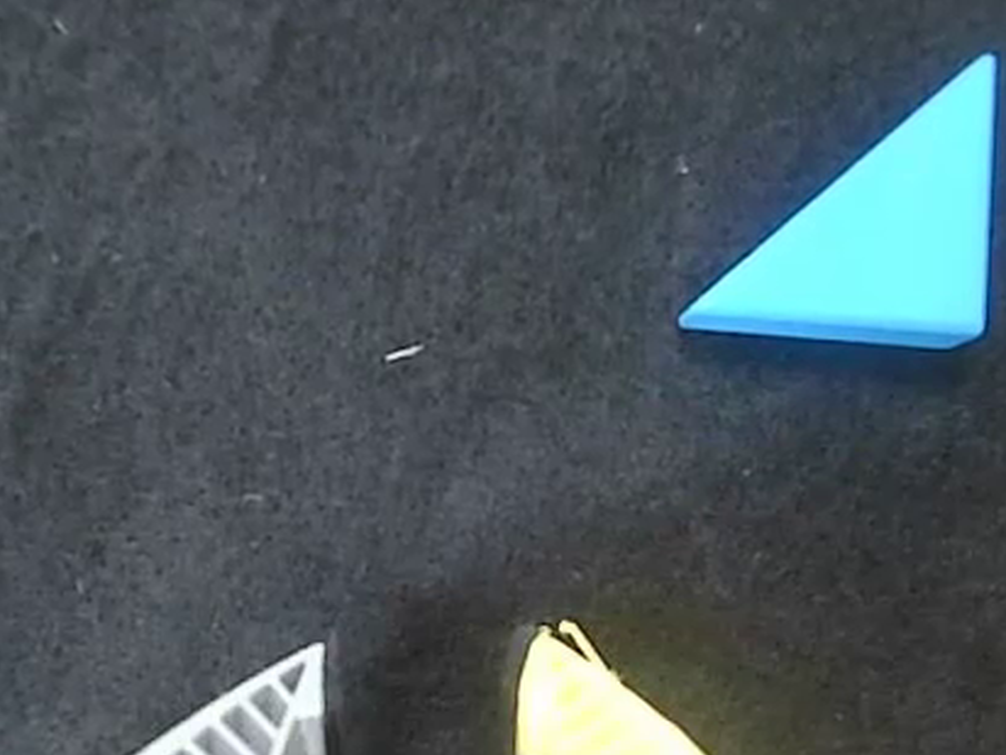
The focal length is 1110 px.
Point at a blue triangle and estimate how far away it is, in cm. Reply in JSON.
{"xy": [872, 243], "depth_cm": 12.7}
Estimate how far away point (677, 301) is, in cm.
13.5
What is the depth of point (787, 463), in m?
0.14
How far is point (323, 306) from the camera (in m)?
0.13
